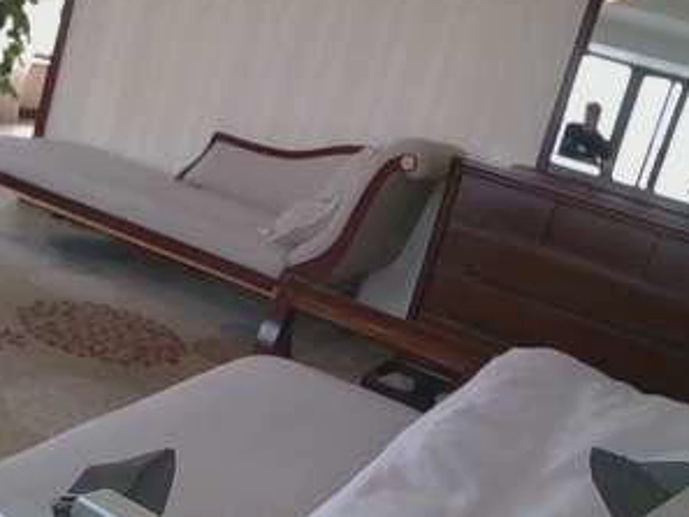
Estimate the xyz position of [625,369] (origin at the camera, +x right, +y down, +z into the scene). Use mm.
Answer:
(972, 386, 3174)

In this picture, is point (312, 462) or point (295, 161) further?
point (295, 161)

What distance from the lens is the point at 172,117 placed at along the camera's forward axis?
421.3 cm

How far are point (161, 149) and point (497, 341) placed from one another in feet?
6.174

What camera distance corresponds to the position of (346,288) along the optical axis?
3734mm

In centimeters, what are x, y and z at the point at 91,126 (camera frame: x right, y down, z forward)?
(-120.5, -63.0, 435.2)

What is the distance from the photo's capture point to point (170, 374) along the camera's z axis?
9.222 feet

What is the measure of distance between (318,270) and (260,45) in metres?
1.299

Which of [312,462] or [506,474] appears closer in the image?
[506,474]

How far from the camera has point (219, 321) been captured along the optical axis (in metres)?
3.448

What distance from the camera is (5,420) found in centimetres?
221.6

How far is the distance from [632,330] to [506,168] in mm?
739

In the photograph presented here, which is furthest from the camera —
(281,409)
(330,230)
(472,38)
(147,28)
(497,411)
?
(147,28)

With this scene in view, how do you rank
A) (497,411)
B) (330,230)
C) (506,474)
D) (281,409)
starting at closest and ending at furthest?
1. (506,474)
2. (497,411)
3. (281,409)
4. (330,230)

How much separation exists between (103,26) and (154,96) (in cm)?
43.0

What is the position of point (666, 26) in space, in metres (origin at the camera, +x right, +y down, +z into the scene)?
(1.221, -0.878, 3.464)

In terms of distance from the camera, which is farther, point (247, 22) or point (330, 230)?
point (247, 22)

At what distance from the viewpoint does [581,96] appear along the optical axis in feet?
11.770

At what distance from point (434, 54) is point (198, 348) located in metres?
1.599

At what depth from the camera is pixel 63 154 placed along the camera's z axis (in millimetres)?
3838

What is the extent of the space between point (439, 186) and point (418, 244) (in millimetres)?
268

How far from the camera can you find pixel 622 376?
3.177 m

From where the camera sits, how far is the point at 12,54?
5.515m
